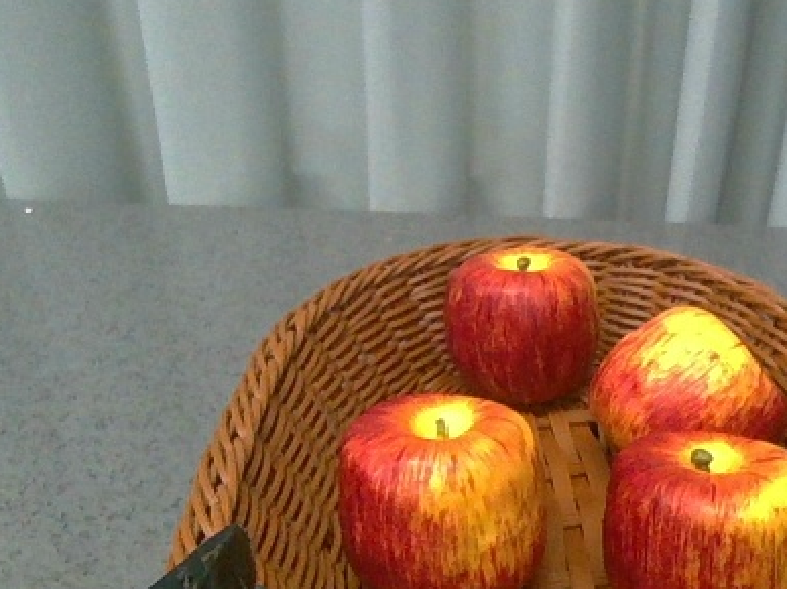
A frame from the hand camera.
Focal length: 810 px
Please report the left/right offset of the apple at pixel 712,529 from the gripper. Answer in a sentence.
Answer:
Laterally, the apple at pixel 712,529 lies away from the gripper tips by 4.8 cm to the right.
Give the along-axis distance from the fingertip plane to the apple at pixel 712,529. Answer in a sentence.
Answer:
Counting only the direction the gripper points, the apple at pixel 712,529 is ahead of the jaw tips by 9.5 cm.
Robot, how far up or down in your own frame do you need to shift to line up with the apple at pixel 712,529? Answer in a sentence.
Answer:
In the eye-in-hand camera, the up/down gap between the gripper's aim and the apple at pixel 712,529 is 8.7 cm down.
